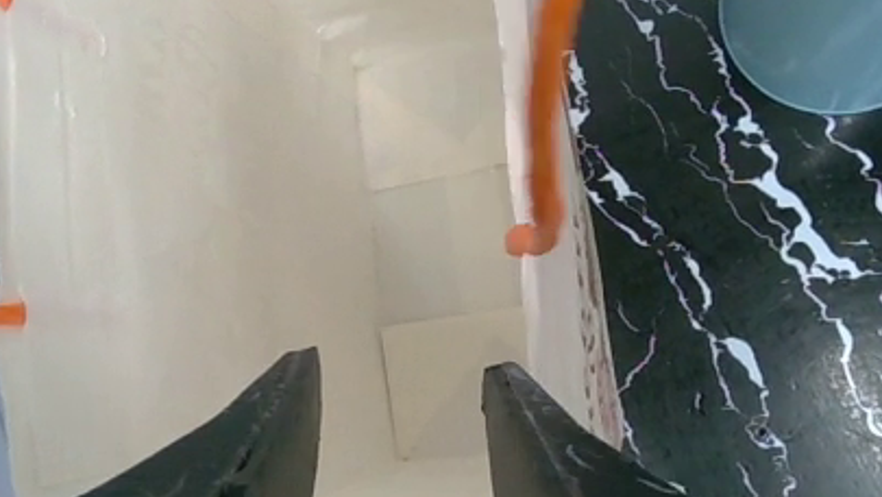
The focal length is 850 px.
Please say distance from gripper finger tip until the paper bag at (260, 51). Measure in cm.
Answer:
~21.6 cm.
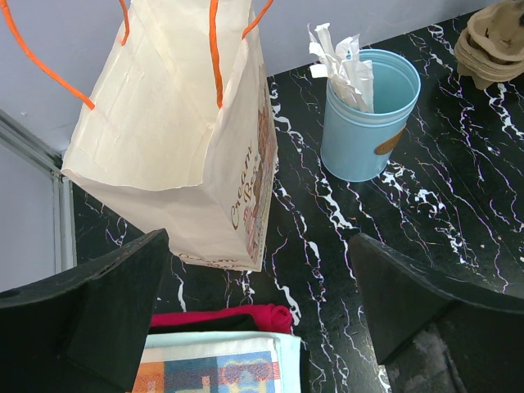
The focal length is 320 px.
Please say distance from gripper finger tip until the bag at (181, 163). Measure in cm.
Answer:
~31.4 cm.
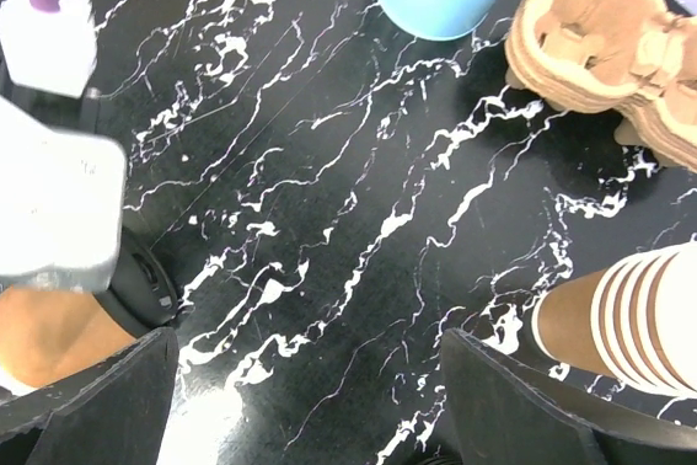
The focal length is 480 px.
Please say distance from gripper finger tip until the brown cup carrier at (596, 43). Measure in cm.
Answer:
~39.9 cm.
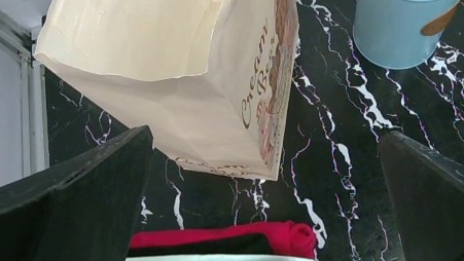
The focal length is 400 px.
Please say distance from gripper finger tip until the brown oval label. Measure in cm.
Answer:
~32.6 cm.
